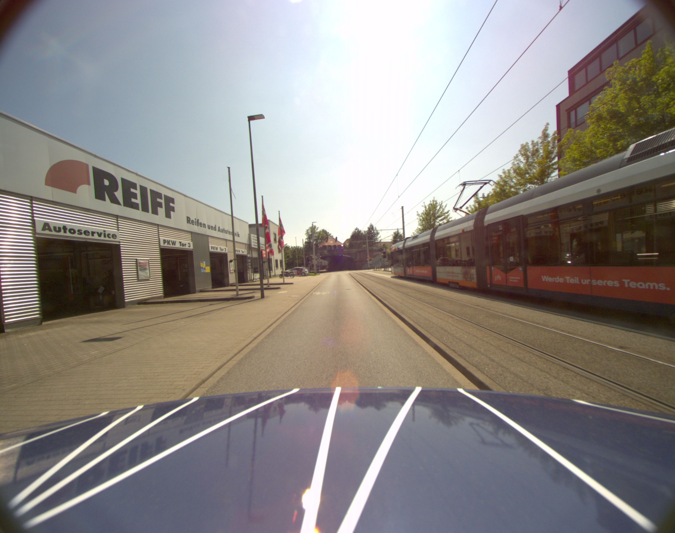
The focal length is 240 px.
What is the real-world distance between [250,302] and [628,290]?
12.2 metres

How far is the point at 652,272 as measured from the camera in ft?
14.5

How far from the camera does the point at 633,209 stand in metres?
5.88

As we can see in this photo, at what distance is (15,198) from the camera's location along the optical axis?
7.50 metres

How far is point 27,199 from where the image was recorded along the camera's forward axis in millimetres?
7753

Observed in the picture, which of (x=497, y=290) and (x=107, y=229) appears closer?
(x=497, y=290)

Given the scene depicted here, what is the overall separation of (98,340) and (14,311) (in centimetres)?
404

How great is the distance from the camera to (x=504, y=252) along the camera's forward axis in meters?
7.41

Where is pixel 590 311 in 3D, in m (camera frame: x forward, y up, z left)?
(5.02, -0.89, -5.33)

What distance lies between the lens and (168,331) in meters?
6.68

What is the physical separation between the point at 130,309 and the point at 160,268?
9.09ft

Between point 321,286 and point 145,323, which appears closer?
point 145,323

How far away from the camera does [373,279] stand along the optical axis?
885 inches

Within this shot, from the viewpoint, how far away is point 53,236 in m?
8.37

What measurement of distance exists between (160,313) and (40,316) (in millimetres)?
3224

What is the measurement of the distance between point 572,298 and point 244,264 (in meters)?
25.8

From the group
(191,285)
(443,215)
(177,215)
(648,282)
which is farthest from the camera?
(443,215)

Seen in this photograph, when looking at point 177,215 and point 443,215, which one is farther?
point 443,215

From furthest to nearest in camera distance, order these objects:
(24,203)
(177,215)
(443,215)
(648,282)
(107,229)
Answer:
(443,215)
(177,215)
(107,229)
(24,203)
(648,282)

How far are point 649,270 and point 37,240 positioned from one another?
16.3m

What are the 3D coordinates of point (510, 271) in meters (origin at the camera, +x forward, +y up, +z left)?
(7.77, -0.08, -5.61)

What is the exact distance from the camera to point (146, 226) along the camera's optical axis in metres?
12.5

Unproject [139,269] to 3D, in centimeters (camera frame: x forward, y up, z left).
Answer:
(1192, -2, 1001)
